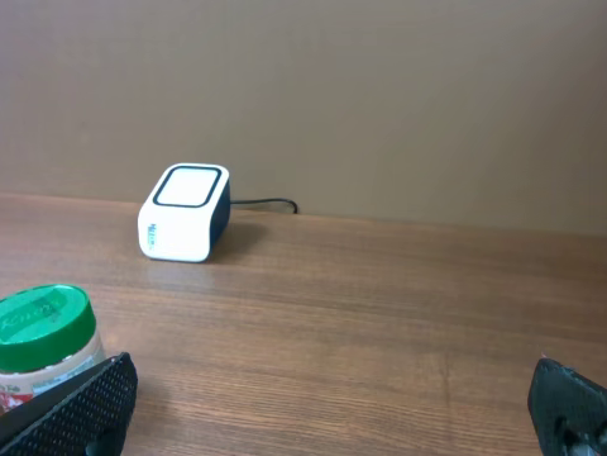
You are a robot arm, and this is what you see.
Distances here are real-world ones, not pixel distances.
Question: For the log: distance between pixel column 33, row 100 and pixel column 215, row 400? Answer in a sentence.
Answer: Pixel column 215, row 400 lies at a distance from pixel column 33, row 100 of about 22.3 inches.

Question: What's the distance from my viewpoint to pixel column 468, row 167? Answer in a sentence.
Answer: By my estimate, pixel column 468, row 167 is 22.6 inches from the camera.

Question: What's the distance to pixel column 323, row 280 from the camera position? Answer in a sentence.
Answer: Pixel column 323, row 280 sits 18.7 inches from the camera.

